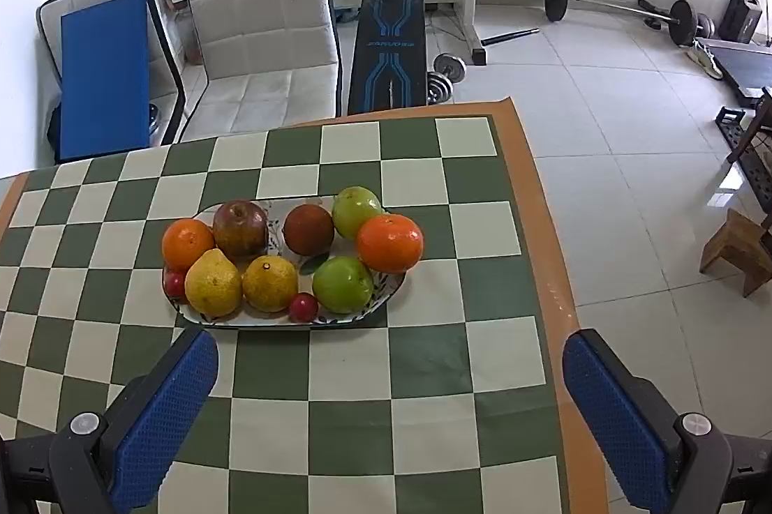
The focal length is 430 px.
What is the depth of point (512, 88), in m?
1.755
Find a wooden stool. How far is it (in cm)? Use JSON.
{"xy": [738, 241], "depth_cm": 103.6}
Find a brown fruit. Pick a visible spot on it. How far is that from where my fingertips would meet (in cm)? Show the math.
Where the fingertips would meet: pixel (391, 328), depth ~ 12.9 cm
Brown fruit: pixel (308, 229), depth ~ 44.0 cm
Ahead = object depth - fingertip depth = 44.0 - 12.9 = 31.1 cm
Right of the fingertips ~ -8.4 cm
Down from the fingertips ~ -1.6 cm
Distance = sqrt(ahead**2 + right**2 + down**2) = sqrt(31.1**2 + (-8.4)**2 + (-1.6)**2) = 32.3 cm
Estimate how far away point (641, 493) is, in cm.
6.1
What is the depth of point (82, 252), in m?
0.490
